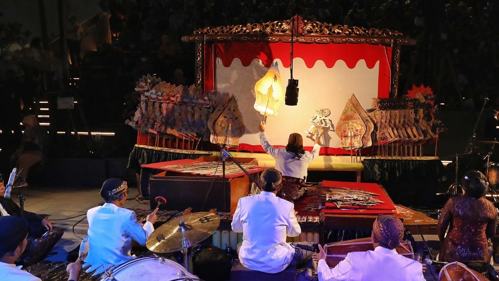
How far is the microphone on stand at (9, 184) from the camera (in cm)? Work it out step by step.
Endpoints: (15, 167), (6, 198)
True size ≈ 38.6 cm
Apparent size = √((15 − 6)² + (198 − 167)²) = 32 px
Focal length ≈ 440 px
Distance = focal length × true size / apparent size = 440 × 38.6 / 32 = 530.8 cm
